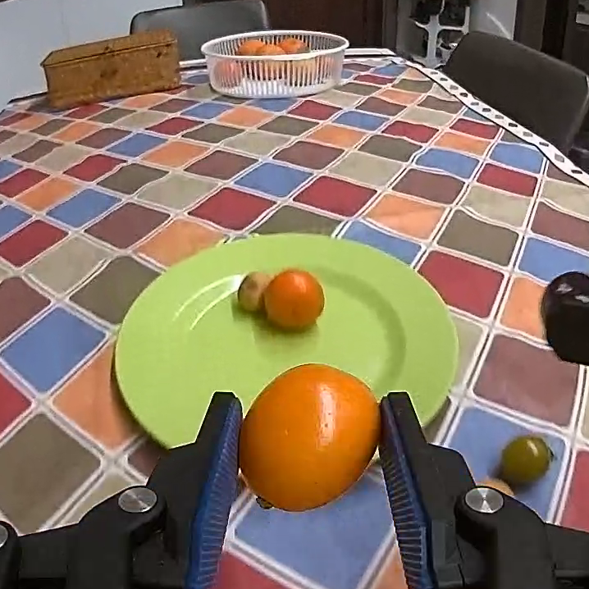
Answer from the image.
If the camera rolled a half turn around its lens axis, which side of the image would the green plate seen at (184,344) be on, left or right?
Right
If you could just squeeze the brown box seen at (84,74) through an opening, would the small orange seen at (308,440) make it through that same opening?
Yes
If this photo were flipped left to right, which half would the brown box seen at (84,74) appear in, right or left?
Right
